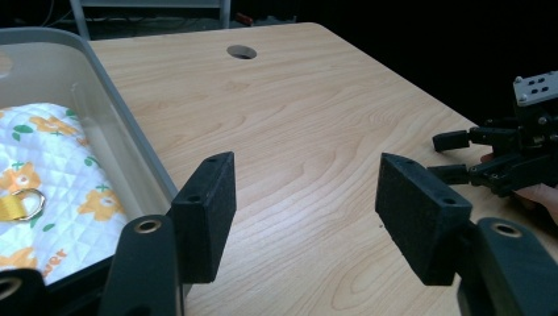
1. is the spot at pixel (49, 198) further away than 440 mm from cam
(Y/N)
N
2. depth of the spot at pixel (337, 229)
26.6 cm from the camera.
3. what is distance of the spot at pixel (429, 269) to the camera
7.2 cm or so.
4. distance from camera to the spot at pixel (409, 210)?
Close to 8.1 cm.
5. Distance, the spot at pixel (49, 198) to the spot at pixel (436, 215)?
Straight line: 24.4 cm.
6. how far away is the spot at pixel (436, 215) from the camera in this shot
6.9 cm, roughly.
